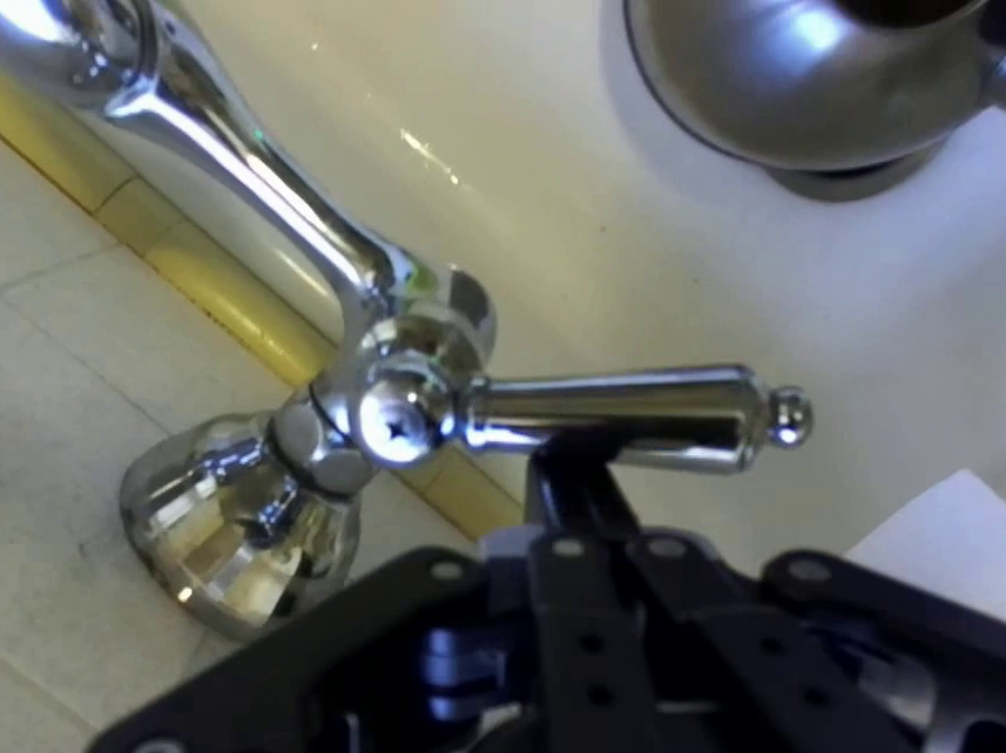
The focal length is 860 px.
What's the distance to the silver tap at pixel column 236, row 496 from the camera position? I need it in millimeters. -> Approximately 229 mm.
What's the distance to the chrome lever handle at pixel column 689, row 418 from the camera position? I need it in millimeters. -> Approximately 147 mm.
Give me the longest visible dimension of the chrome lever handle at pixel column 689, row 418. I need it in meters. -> 0.061 m, roughly.
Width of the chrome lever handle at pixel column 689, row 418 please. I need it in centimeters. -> 1.6 cm, roughly.
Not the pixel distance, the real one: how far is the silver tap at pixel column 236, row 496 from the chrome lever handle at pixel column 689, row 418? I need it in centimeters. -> That's roughly 12.6 cm.
